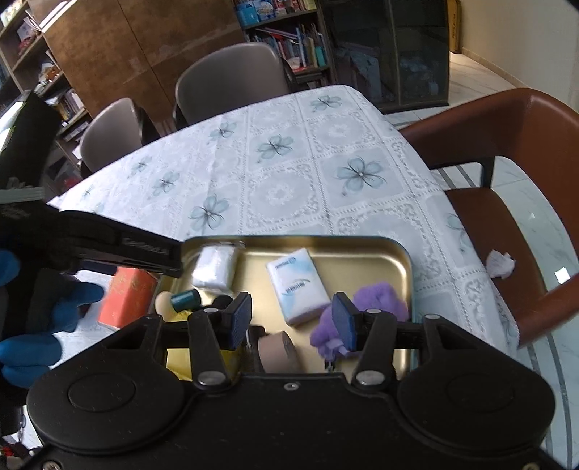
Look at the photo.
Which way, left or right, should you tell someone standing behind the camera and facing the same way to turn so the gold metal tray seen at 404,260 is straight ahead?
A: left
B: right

B

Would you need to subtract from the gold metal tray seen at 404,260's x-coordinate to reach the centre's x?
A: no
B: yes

B

